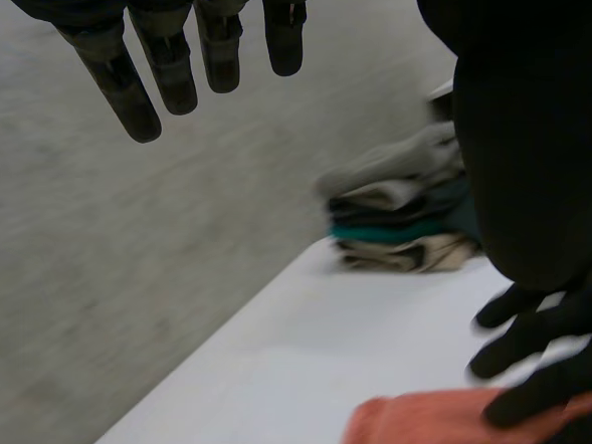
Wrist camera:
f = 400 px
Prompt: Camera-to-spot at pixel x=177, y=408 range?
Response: 53.0cm

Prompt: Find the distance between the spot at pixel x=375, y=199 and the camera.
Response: 56.1cm

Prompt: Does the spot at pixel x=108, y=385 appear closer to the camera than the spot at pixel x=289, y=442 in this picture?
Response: no

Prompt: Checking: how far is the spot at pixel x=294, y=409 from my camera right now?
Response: 41.5cm

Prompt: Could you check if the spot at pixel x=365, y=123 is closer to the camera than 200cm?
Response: yes

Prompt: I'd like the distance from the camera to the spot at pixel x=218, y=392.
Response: 52.1cm

